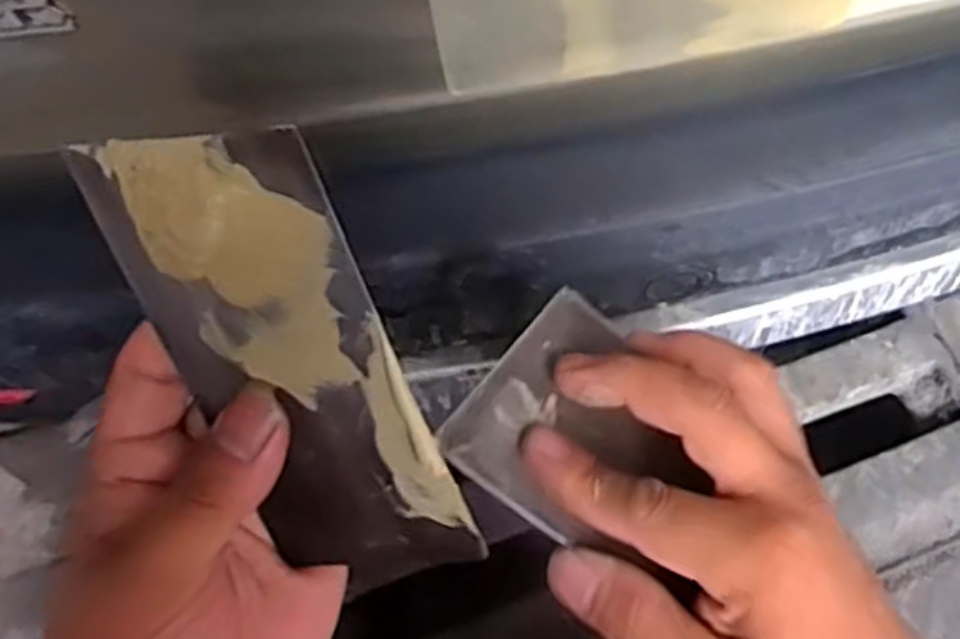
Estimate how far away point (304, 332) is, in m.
0.226
